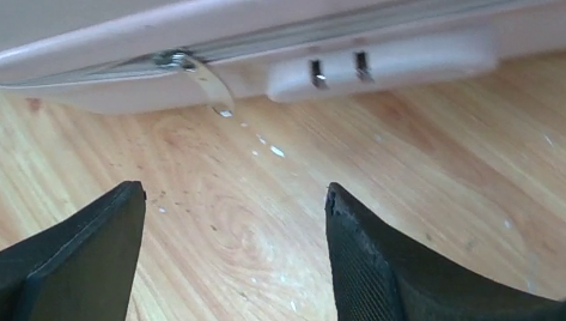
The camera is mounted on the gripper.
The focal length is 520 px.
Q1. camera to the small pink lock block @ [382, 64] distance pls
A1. about 0.172 metres

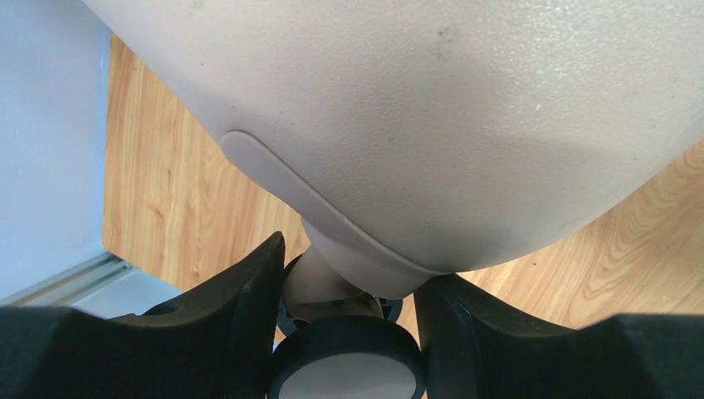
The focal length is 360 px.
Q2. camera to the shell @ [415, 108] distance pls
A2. about 0.077 metres

